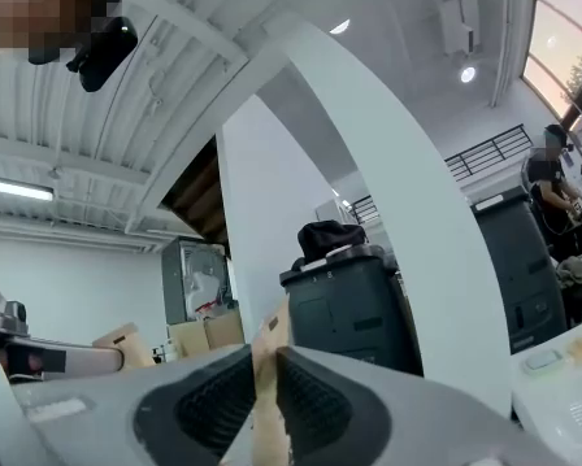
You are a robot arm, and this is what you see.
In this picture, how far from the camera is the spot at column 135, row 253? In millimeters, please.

2919 millimeters.

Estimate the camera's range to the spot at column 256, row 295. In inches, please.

42.3 inches.

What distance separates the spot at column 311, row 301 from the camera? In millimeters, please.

909 millimeters.

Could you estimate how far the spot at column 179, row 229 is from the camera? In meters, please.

2.986 meters.

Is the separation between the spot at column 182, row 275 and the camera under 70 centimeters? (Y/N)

N.

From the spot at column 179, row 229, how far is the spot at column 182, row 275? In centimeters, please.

170.7 centimeters.

